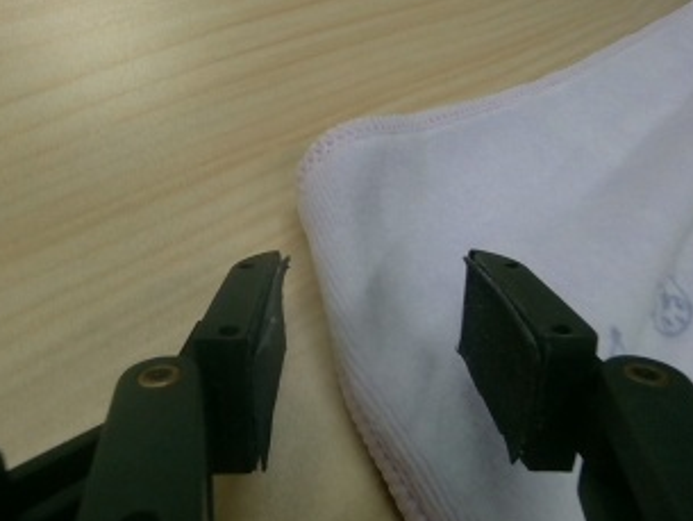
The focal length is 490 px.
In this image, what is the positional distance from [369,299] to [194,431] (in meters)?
0.057

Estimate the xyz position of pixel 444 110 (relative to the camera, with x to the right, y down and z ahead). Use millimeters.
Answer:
(34, -52, 173)

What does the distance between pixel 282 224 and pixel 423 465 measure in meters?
0.073

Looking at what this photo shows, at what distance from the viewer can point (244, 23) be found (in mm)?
173

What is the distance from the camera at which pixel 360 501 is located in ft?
0.347

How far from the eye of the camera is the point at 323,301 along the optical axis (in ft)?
0.405

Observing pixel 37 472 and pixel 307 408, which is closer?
pixel 37 472

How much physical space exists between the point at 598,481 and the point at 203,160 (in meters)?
0.120

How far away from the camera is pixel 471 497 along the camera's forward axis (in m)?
0.091

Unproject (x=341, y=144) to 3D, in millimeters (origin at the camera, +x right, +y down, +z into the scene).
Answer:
(-1, -33, 142)

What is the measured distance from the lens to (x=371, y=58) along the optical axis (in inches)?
7.11

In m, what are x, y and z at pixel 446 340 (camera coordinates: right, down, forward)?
(0.022, 0.017, 0.109)

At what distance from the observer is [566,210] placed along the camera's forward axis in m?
0.163

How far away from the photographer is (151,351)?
0.363ft

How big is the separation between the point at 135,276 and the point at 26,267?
25 mm

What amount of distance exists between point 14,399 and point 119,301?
2.9cm

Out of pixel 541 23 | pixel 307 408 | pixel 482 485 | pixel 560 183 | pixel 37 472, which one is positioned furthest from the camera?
pixel 541 23

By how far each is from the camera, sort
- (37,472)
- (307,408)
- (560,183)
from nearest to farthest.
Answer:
(37,472)
(307,408)
(560,183)

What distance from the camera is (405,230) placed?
131 mm

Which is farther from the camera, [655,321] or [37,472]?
[655,321]

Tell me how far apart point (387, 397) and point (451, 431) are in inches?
0.72

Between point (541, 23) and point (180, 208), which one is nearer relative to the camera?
point (180, 208)

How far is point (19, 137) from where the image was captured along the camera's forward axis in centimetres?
12.9
